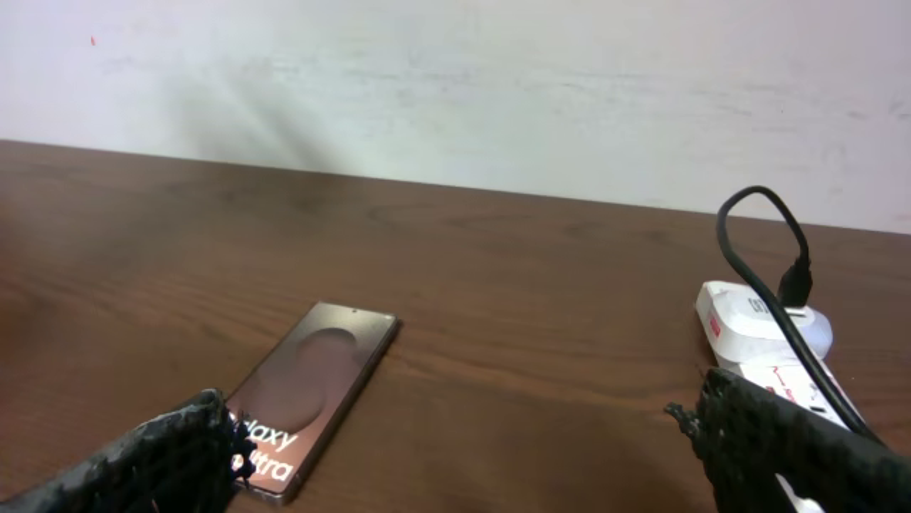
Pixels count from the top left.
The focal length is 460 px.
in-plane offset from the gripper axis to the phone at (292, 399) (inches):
4 to the left; 6 down
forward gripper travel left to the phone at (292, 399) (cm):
16
